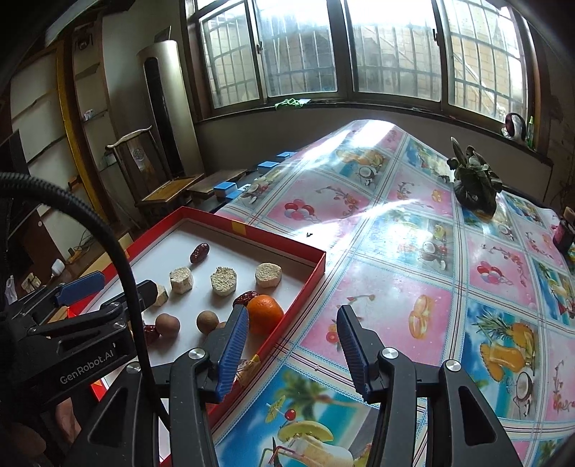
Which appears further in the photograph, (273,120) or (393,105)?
(273,120)

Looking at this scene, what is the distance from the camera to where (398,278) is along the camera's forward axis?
22.4cm

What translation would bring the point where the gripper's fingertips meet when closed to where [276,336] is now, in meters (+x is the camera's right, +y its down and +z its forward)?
(-0.012, 0.031, 0.047)

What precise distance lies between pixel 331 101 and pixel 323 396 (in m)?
1.461

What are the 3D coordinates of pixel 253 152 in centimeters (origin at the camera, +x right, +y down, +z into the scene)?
(-27.5, -79.4, 155.7)

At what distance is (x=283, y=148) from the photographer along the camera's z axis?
1.422 metres

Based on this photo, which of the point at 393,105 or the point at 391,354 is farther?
the point at 393,105

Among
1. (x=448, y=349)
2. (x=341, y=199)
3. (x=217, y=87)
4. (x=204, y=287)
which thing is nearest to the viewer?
(x=448, y=349)

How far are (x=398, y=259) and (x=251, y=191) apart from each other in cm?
25.8

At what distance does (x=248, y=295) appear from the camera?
0.675 feet

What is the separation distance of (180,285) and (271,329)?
0.383 ft

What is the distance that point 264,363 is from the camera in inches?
6.88

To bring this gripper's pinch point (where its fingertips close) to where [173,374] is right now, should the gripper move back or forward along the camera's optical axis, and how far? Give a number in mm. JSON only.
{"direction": "back", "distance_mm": 68}

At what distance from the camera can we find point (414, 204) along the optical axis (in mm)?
334

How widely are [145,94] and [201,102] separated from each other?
0.551 meters

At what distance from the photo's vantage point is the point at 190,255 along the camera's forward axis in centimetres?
28.2

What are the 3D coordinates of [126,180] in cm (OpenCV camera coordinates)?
(-115.8, -53.7, 119.9)

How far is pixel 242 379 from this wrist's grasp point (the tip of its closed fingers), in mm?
65

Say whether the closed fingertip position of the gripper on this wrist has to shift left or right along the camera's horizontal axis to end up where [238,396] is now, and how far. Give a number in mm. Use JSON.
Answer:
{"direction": "left", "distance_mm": 42}

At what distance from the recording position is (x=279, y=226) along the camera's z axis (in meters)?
0.322

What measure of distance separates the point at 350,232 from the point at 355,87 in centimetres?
132.7

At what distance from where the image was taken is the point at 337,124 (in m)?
1.144

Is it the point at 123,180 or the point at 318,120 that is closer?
the point at 318,120

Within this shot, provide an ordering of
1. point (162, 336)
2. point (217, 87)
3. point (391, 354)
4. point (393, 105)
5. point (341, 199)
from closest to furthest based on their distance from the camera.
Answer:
point (391, 354) → point (162, 336) → point (341, 199) → point (393, 105) → point (217, 87)

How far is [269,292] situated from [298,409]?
121 mm

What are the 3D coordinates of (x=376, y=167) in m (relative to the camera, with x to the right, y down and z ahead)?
(0.168, -0.170, 0.384)

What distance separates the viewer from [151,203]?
1264 mm
